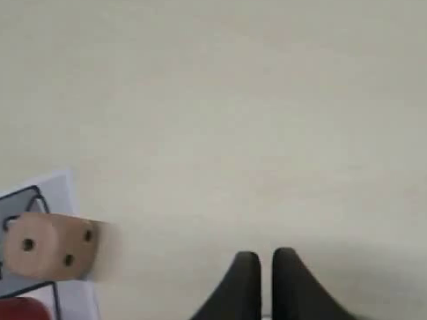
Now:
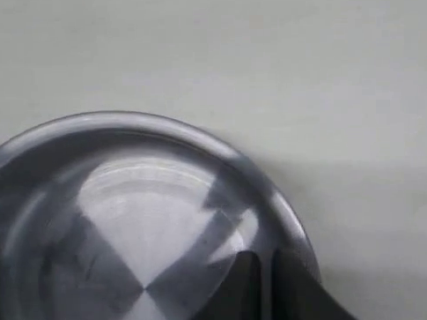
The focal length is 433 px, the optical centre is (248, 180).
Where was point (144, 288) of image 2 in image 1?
out of view
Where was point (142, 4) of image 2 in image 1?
[345, 168]
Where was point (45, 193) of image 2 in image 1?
out of view
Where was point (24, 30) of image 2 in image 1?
[211, 185]
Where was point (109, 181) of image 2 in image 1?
out of view
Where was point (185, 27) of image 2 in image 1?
[395, 198]
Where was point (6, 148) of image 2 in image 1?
out of view
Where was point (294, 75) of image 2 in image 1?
out of view
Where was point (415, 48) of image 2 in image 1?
out of view
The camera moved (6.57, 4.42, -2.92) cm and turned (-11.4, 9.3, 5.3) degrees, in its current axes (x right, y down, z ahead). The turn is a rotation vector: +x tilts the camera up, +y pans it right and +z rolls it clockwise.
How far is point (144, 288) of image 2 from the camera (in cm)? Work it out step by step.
Match in image 1: out of view, so can't triangulate
Depth: about 23.5 cm
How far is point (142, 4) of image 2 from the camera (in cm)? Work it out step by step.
Match in image 1: (345, 168)
Lens distortion: small
With the camera's turn undone = (345, 168) rotated by (11.4, -9.3, -5.3) degrees = (269, 76)
Shift in x = 269 - 142 = 127 px
Pixels from centre = 269 - 248 = 21 px
Depth = (focal length * move right - pixels from centre * move ahead) / shift = (433 * 6.57 - 21 * (-2.92)) / 127 = (2844.81 - (-61.32)) / 127 = 2906.13 / 127 = 22.9 cm
